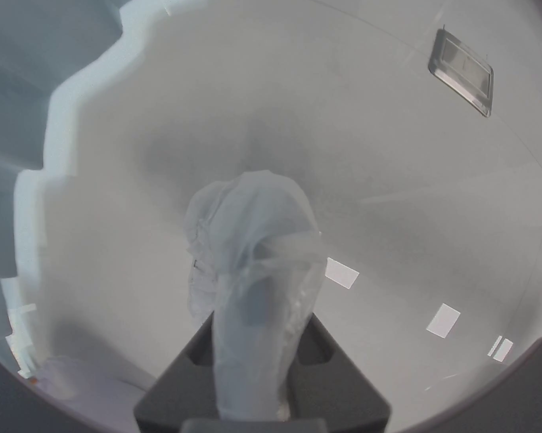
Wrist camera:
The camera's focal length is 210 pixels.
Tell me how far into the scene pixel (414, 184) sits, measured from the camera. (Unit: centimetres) 19.6 centimetres
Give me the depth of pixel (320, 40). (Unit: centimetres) 19.8 centimetres
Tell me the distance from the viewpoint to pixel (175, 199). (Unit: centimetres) 21.8 centimetres
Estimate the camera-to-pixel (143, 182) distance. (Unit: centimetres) 22.0 centimetres
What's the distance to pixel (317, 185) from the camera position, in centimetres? 20.6 centimetres
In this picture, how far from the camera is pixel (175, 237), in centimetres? 22.0 centimetres
